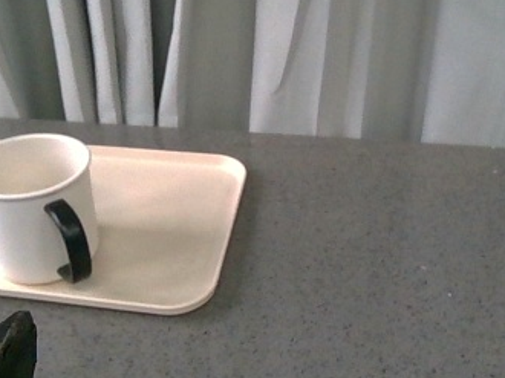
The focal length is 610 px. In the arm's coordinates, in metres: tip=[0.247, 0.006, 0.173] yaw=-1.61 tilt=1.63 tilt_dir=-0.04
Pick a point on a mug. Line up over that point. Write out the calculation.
Mug: at (26, 181)
Where the gripper would land: below the picture
Gap right in the picture ≈ -0.186 m
Gap up in the picture ≈ 0.375 m
Picture right, in the arm's axes = (cos(yaw), sin(yaw)) = (cos(-1.61), sin(-1.61)) = (-0.039, -0.999)
Picture up, in the arm's axes = (-sin(yaw), cos(yaw)) = (0.999, -0.039)
Move = gap right × picture right + gap up × picture up = -0.186 × (-0.039, -0.999) + 0.375 × (0.999, -0.039) = (0.382, 0.171) m
Target = tip + move = (0.247, 0.006) + (0.382, 0.171) = (0.629, 0.177) m
Distance to move = √(0.382² + 0.171²) = 0.419 m
Lined up before moving (within 0.02 m)? 0.419 ≥ 0.02, so no
